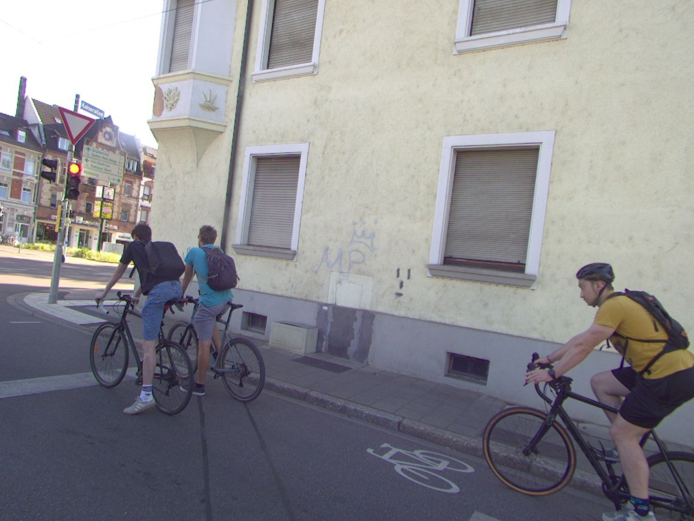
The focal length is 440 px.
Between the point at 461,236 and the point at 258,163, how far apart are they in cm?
432

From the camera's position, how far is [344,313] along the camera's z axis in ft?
24.6

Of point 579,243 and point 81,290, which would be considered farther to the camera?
point 81,290

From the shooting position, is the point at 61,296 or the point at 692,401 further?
the point at 61,296

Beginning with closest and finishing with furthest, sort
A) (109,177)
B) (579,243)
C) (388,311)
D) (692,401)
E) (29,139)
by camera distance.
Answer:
(692,401) → (579,243) → (388,311) → (109,177) → (29,139)

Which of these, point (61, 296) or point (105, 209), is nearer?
point (61, 296)

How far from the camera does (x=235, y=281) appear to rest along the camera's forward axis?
16.2 ft

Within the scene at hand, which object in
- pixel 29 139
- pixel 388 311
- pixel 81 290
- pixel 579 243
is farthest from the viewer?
pixel 29 139

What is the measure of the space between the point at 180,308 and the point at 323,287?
3.62 metres

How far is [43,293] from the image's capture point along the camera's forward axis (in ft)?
36.9

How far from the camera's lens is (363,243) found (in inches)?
295

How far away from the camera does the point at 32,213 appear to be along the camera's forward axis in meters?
52.4

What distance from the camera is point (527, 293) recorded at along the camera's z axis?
6259mm

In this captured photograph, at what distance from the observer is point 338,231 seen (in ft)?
25.4

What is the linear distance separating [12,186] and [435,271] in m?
60.1

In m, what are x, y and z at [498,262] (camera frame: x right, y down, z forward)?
(2.20, 0.04, 6.63)

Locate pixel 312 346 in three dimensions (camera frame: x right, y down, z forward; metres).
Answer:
(-0.59, 1.39, 7.46)

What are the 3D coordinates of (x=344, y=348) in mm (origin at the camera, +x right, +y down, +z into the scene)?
(-40, 1403, 7394)

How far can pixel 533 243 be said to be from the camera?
6.27 metres

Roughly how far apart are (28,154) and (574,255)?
6256 cm

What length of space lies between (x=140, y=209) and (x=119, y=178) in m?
60.4

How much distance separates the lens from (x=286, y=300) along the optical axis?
809 centimetres

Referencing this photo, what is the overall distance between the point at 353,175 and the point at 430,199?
4.76 ft
